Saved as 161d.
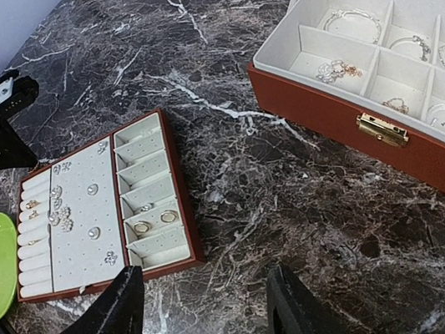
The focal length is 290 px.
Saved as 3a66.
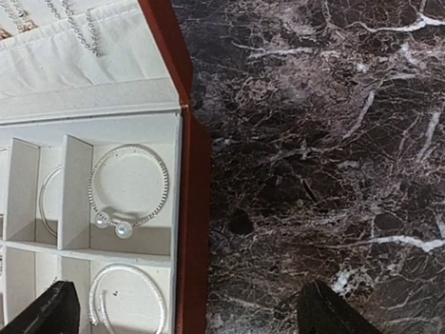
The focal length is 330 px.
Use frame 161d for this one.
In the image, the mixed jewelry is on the right.
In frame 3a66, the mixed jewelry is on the left.
